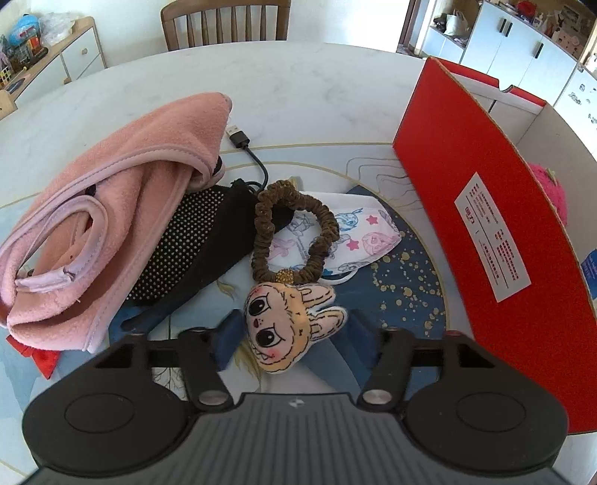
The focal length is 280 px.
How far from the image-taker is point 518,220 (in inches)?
4.92

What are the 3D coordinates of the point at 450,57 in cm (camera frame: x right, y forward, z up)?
(144.4, 182.0, 178.5)

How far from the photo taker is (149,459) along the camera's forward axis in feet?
0.122

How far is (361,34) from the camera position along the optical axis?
0.912 meters

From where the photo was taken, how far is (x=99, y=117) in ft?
0.888

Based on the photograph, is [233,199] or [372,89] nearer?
[233,199]

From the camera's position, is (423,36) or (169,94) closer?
(169,94)

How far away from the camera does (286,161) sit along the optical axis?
238 millimetres

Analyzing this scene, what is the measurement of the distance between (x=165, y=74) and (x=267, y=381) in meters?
0.411

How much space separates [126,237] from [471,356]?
0.172 m

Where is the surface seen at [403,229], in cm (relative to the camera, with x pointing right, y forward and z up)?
(8.7, 21.2, 1.7)

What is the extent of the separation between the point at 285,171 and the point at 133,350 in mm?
189

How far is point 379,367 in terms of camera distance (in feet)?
0.237

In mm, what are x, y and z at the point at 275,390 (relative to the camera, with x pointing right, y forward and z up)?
(-11, 152, -83)

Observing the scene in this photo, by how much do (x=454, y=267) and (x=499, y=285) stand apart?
4.7 centimetres

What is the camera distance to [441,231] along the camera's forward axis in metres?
0.205

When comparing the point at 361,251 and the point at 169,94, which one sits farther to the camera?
the point at 169,94

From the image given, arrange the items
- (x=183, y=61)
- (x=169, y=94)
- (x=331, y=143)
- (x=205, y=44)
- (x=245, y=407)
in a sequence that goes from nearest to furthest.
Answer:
(x=245, y=407), (x=331, y=143), (x=169, y=94), (x=183, y=61), (x=205, y=44)

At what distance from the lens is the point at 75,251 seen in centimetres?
12.4

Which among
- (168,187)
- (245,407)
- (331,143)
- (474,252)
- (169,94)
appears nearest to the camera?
(245,407)

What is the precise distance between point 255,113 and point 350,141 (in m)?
0.105

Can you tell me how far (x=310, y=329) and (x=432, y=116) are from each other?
0.181 m

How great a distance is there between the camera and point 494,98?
0.640 ft
